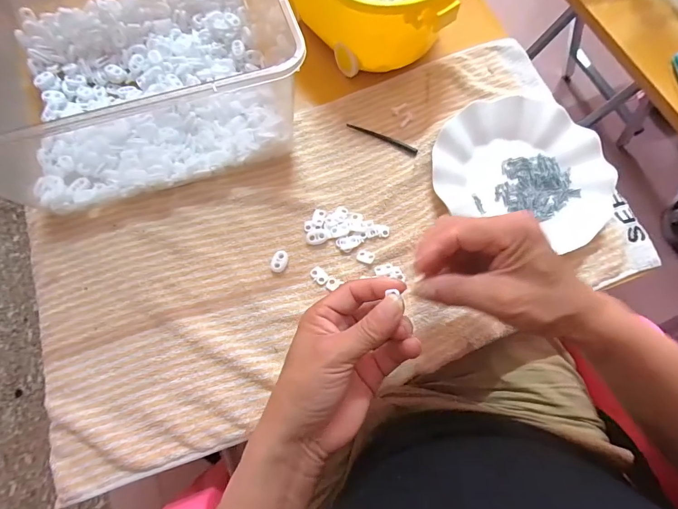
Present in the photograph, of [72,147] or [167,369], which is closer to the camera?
[167,369]

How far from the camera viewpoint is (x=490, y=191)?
392 millimetres

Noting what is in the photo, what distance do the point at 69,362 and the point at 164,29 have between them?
1.262 ft

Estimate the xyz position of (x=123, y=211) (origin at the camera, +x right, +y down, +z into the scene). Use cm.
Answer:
(-22.5, -4.5, 38.0)

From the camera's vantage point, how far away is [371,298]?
27.5 centimetres

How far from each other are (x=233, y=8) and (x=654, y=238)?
3.680 feet

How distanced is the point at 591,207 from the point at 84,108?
0.56 metres

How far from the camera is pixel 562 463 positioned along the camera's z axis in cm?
33.7

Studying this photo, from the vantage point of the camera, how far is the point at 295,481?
245mm

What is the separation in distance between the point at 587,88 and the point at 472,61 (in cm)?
85.3

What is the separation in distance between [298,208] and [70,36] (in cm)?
34.8

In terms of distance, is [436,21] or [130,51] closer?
[436,21]

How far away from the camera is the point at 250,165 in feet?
1.29

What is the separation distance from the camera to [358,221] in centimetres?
38.2

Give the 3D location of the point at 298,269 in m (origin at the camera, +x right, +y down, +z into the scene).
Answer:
(-0.041, 0.015, 0.366)

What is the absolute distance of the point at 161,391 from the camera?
1.074 feet

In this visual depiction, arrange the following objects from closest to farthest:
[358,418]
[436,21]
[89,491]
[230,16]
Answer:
1. [358,418]
2. [89,491]
3. [436,21]
4. [230,16]

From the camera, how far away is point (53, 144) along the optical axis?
1.286 ft

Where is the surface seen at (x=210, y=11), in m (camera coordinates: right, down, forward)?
(-0.152, -0.289, 0.432)

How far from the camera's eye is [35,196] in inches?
13.89

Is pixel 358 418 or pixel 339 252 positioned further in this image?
pixel 339 252

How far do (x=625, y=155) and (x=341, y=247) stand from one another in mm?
1054

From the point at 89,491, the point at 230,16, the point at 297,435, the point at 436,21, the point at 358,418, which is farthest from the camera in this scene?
the point at 230,16
